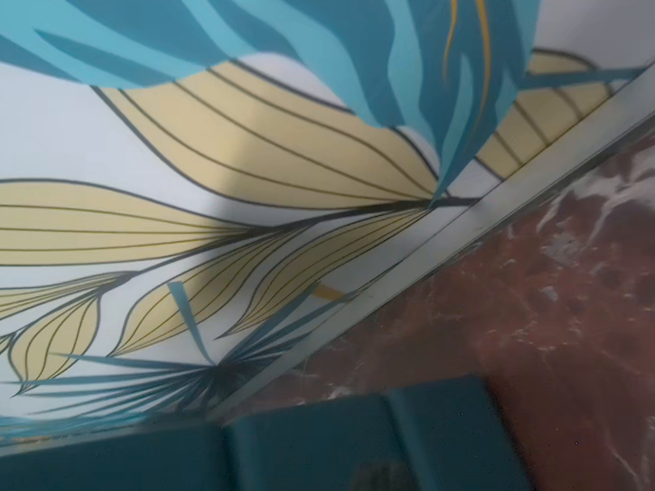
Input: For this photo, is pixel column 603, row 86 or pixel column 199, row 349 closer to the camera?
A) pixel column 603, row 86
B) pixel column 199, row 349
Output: A
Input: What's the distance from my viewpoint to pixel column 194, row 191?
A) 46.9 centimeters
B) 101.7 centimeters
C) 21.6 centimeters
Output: C
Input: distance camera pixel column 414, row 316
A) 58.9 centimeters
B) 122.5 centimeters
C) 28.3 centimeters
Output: C
